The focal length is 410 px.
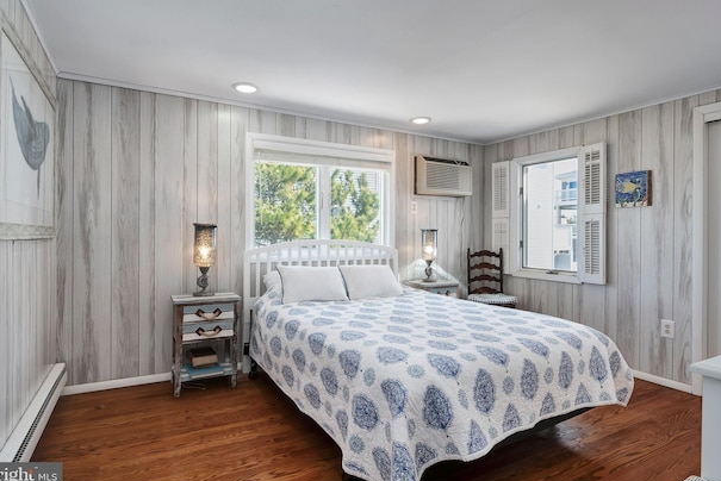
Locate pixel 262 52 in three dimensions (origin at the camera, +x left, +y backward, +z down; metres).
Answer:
(0.62, -2.61, -1.19)

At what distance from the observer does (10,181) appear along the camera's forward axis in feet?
5.95

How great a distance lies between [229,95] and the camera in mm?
3443

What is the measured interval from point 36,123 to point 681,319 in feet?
15.3

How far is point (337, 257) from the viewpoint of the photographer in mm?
4077

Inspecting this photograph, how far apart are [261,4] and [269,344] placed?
2.14 m

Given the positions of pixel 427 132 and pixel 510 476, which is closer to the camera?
pixel 510 476

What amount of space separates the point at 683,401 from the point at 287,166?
12.2 ft

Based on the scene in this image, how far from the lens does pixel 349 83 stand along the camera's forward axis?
10.3ft

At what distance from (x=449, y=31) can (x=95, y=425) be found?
3174 millimetres

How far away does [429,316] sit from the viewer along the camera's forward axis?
9.31 ft

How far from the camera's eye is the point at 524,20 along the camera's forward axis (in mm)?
2181

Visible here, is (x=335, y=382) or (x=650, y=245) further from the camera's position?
(x=650, y=245)

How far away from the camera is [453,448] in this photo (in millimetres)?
1740

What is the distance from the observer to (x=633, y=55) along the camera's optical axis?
2579 millimetres

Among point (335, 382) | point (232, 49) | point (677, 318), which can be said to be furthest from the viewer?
point (677, 318)

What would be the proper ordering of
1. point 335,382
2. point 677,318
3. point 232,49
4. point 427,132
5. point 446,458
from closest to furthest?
point 446,458 → point 335,382 → point 232,49 → point 677,318 → point 427,132

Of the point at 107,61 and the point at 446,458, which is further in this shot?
the point at 107,61

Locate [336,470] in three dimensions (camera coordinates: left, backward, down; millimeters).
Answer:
(122, -2125, 1174)

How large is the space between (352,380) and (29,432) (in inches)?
63.6

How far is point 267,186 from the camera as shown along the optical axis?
3.85m

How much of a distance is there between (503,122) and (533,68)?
4.52 feet

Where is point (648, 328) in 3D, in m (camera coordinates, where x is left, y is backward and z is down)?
(-2.47, -3.55, 0.75)
